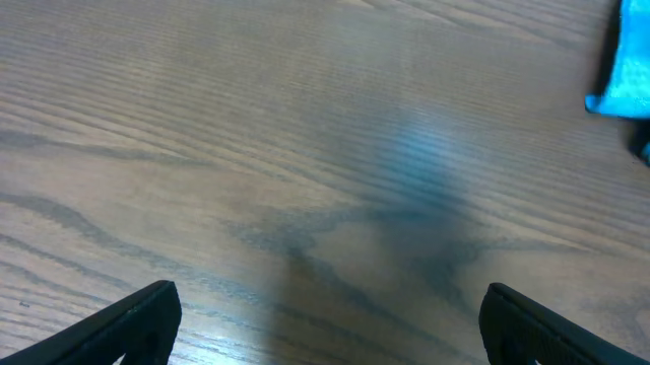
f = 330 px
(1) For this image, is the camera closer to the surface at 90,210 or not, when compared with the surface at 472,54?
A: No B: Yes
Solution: B
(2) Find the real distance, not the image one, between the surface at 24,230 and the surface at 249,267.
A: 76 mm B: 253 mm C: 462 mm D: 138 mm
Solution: D
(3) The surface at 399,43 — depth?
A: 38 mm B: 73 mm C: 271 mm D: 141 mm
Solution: C
